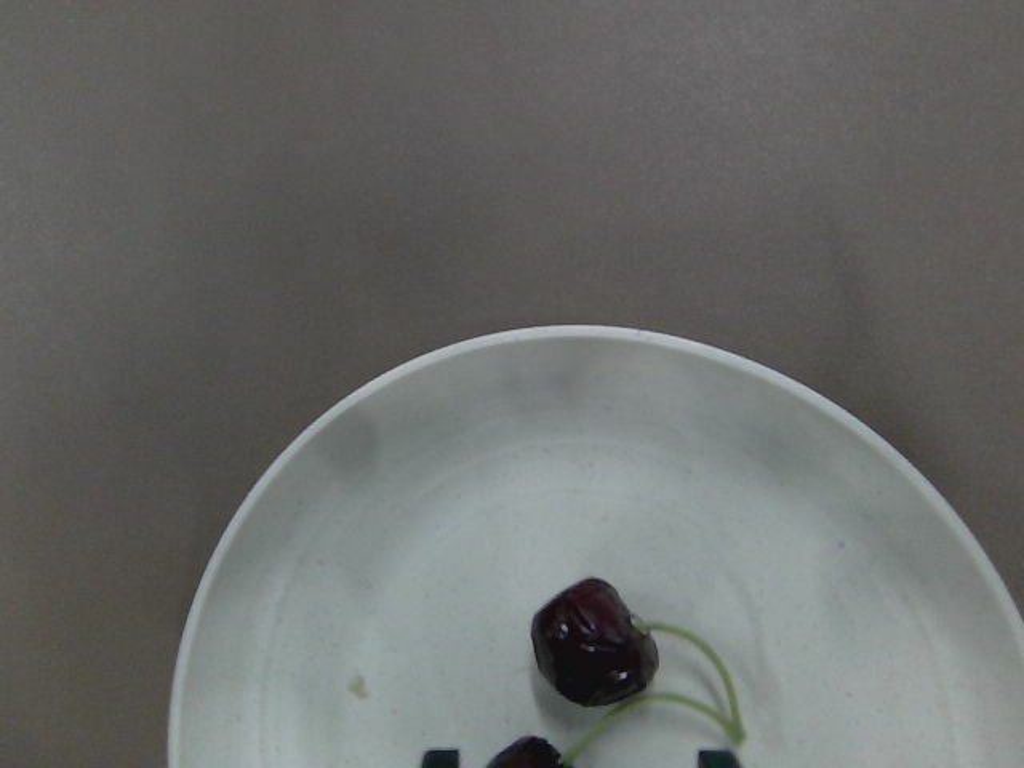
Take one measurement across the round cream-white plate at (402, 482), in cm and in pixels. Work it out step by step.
Real size ~ 17.8 cm
Opposite edges: (216, 547), (980, 547)
Size in pixels = 980 - 216 = 764 px
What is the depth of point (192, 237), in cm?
23.1
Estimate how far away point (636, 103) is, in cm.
20.8
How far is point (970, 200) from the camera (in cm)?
18.8
